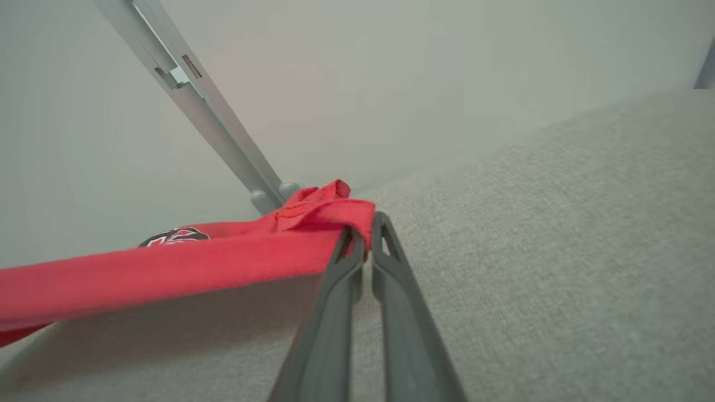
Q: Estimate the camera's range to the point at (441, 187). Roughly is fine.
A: Approximately 10 in.
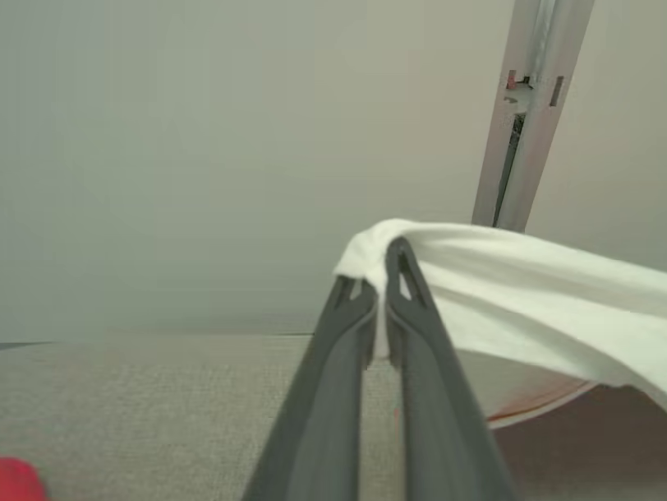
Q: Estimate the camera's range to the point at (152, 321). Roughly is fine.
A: Approximately 26 in.
